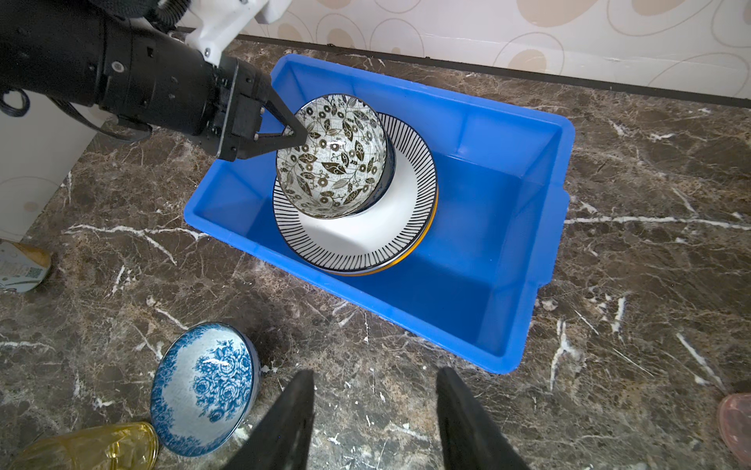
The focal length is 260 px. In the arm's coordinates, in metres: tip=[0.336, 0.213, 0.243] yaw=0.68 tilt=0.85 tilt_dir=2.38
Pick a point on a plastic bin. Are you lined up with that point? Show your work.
Plastic bin: pixel (468, 285)
Spot straight below the gripper: (402, 355)
Gap right in the picture ≈ 0.082 m
Gap up in the picture ≈ 0.073 m
Picture right, in the arm's axes = (cos(yaw), sin(yaw)) = (cos(0.68), sin(0.68)) = (0.778, 0.629)
Picture up, in the arm's axes = (-sin(yaw), cos(yaw)) = (-0.629, 0.778)
Move = gap right × picture right + gap up × picture up = 0.082 × (0.778, 0.629) + 0.073 × (-0.629, 0.778) = (0.018, 0.108) m
New position = tip + move = (0.336, 0.213) + (0.018, 0.108) = (0.354, 0.321) m
Length of the move = √(0.018² + 0.108²) = 0.109 m
Lined up (within 0.02 m)? 0.109 ≥ 0.02, so no
